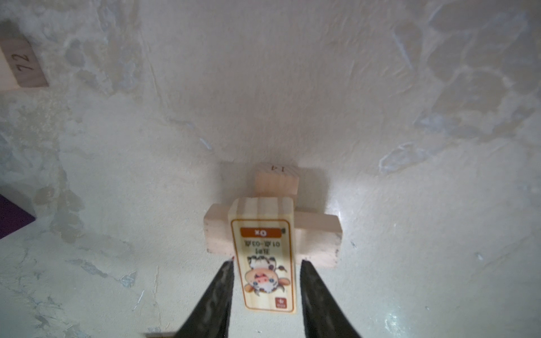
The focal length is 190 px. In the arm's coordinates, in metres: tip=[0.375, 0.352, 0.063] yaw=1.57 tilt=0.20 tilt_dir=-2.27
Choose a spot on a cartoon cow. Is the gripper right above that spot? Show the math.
Cartoon cow: pixel (263, 263)
Going straight down, the gripper lands at: (265, 274)
Offset right in the image ~ 0.000 m
Offset up in the image ~ 0.007 m
Image right, in the arm's axes = (cos(yaw), sin(yaw)) = (cos(1.57), sin(1.57)) = (0.001, 1.000)
Image up, in the arm's axes = (-sin(yaw), cos(yaw)) = (-1.000, 0.001)
Move = offset right * image right + offset up * image up = 0.000 * (0.001, 1.000) + 0.007 * (-1.000, 0.001) = (-0.007, 0.000) m
Target = tip + move = (0.375, 0.352) + (-0.007, 0.000) = (0.368, 0.352) m
Distance to move = sqrt((-0.007)**2 + 0.000**2) = 0.007 m
Lined up (within 0.02 m)? 0.007 < 0.02, so yes
